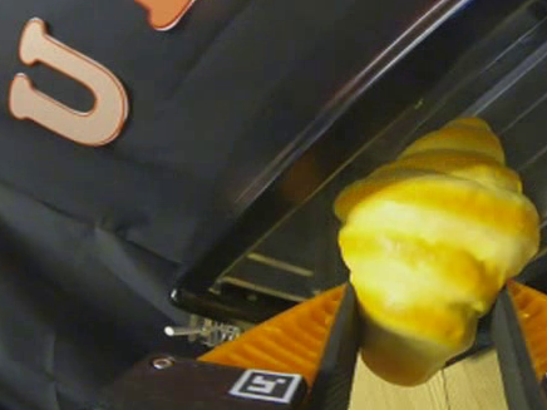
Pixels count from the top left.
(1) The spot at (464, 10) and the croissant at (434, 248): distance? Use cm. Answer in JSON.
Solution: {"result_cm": 8.3}
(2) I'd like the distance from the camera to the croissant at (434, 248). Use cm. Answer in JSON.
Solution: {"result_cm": 11.4}
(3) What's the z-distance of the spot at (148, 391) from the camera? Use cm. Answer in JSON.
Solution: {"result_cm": 7.7}
